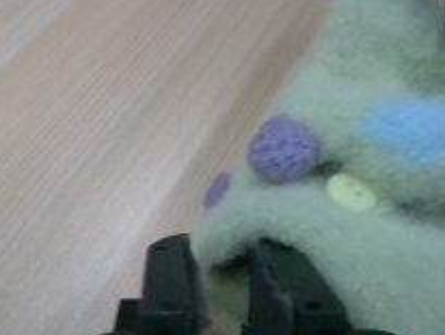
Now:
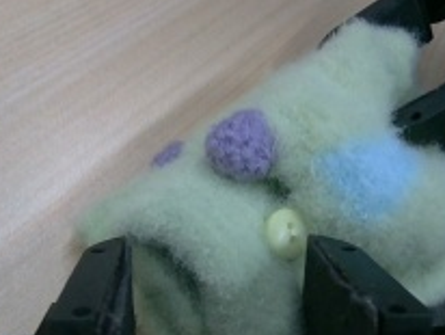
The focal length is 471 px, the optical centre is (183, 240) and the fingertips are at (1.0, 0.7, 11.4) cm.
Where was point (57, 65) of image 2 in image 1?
[90, 142]
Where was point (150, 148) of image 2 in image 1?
[194, 188]
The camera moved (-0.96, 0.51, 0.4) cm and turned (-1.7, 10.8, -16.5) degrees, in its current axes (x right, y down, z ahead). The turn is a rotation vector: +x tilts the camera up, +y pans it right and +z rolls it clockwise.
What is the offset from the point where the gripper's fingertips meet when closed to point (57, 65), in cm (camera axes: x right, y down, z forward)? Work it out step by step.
Same point in image 1: (90, 142)
Lens distortion: small
With the camera's turn undone = (90, 142) rotated by (1.7, -10.8, 16.5) degrees = (30, 85)
Disparity in x = 30 - 57 = -27 px
Pixels from centre = 30 - 183 = -153 px
Depth = (focal length * move right - pixels from centre * move ahead) / disparity = (471 * (-0.96) - (-153) * 0.4) / (-27) = (-452.16 - (-61.2)) / (-27) = -390.96 / (-27) = 14.5 cm
Right of the camera = (x - centre x) * depth / focal length = (57 - 183) * 14.5 / 471 = -3.9 cm
Down from the camera = (y - centre y) * depth / focal length = (65 - 240) * 14.5 / 471 = -5.4 cm
Offset = (right, down, depth) - fingertips = (-3.9, -5.4, 14.5) - (1.0, 0.7, 11.4) = (-4.9, -6.1, 3.1) cm
Between the fingers? no
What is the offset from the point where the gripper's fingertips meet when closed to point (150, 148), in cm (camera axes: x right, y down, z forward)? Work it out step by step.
Same point in image 1: (194, 188)
Lens distortion: small
With the camera's turn undone = (194, 188) rotated by (1.7, -10.8, 16.5) degrees = (122, 166)
Disparity in x = 122 - 150 = -28 px
Pixels from centre = 122 - 183 = -61 px
Depth = (focal length * move right - pixels from centre * move ahead) / disparity = (471 * (-0.96) - (-61) * 0.4) / (-28) = (-452.16 - (-24.4)) / (-28) = -427.76 / (-28) = 15.3 cm
Right of the camera = (x - centre x) * depth / focal length = (150 - 183) * 15.3 / 471 = -1.1 cm
Down from the camera = (y - centre y) * depth / focal length = (148 - 240) * 15.3 / 471 = -3.0 cm
Offset = (right, down, depth) - fingertips = (-1.1, -3.0, 15.3) - (1.0, 0.7, 11.4) = (-2.1, -3.7, 3.9) cm
Between the fingers? no
